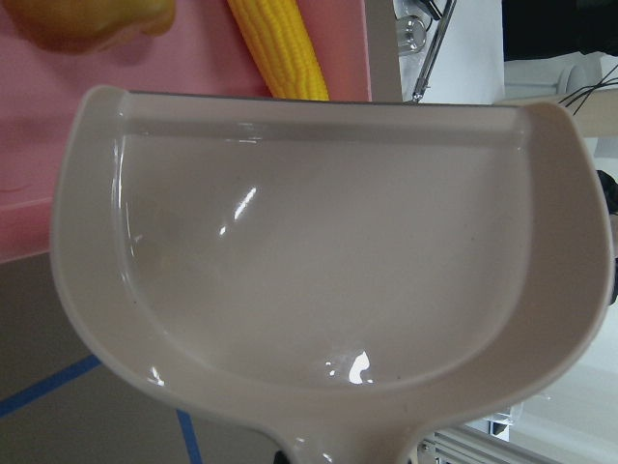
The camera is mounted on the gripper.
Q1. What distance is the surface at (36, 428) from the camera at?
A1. It's 29 centimeters away.

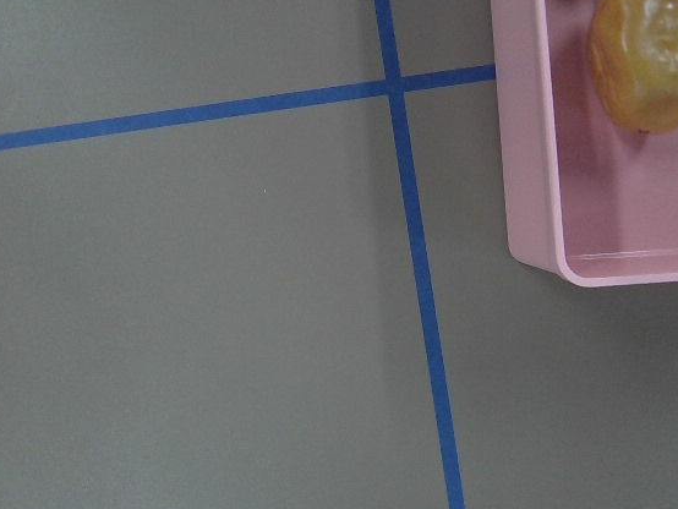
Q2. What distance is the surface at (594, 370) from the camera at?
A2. It's 36 centimeters away.

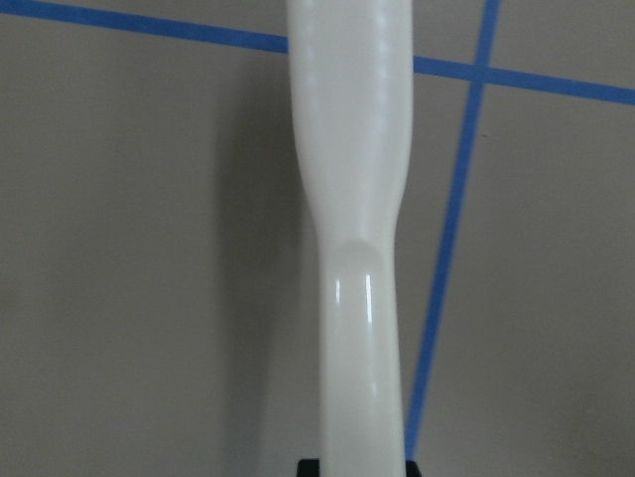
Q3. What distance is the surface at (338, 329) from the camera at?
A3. It's 13 centimeters away.

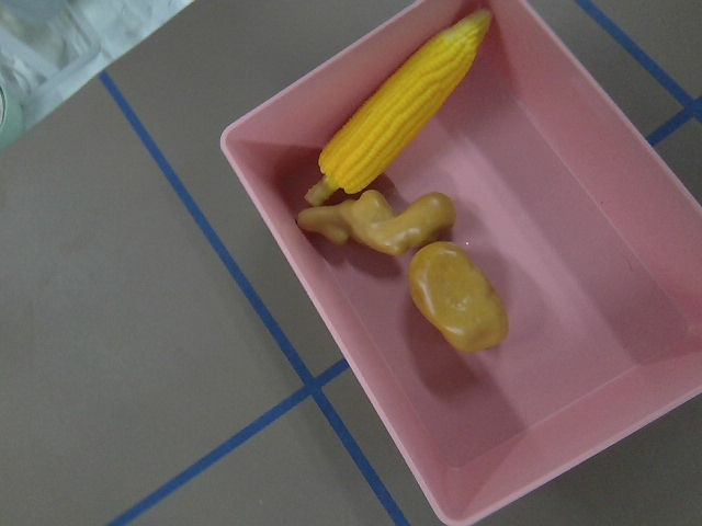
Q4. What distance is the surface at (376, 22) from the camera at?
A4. It's 48 centimeters away.

